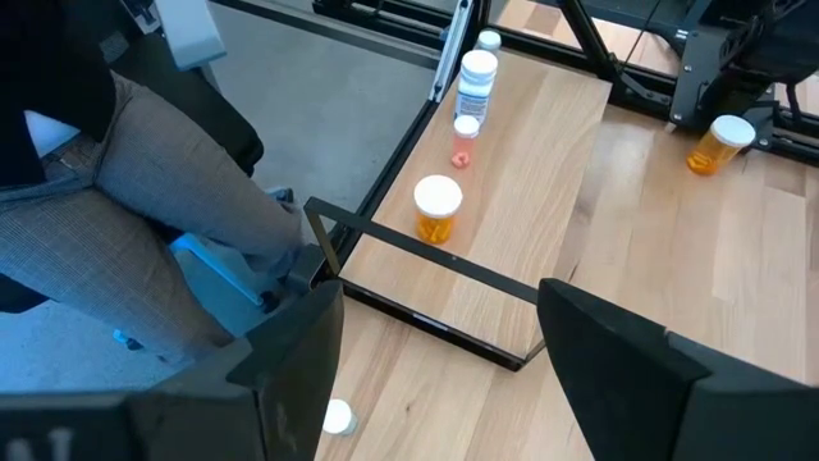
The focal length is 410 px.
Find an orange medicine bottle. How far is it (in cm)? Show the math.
Position in the image: (439, 196)
Endpoints: (417, 210), (457, 210)
Size in pixels = 457 - 417 = 40 px
Physical size ≈ 3.7 cm
Distance from the camera = focal length × physical size / size in pixels = 410 × 3.7 / 40 = 37.9 cm
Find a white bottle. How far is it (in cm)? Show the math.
Position in the image: (479, 63)
Endpoints: (459, 81), (490, 88)
Size in pixels = √((490 - 459)² + (88 - 81)²) = 32 px
Physical size ≈ 3.6 cm
Distance from the camera = focal length × physical size / size in pixels = 410 × 3.6 / 32 = 46.1 cm
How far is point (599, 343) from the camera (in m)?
0.081
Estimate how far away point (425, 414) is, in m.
0.396
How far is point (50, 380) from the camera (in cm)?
118.7
